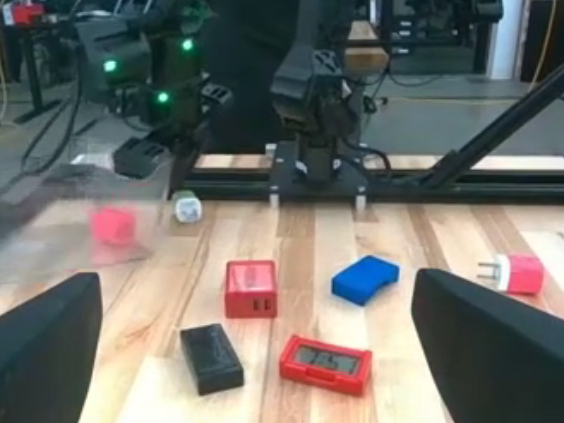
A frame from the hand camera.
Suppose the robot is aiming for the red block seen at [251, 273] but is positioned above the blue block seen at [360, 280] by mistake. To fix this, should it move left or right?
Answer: Left
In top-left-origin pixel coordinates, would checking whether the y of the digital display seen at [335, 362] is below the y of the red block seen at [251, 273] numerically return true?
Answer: No
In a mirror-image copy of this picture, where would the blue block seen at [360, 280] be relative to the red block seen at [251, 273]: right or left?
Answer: Left
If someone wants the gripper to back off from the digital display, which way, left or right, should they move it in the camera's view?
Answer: Left
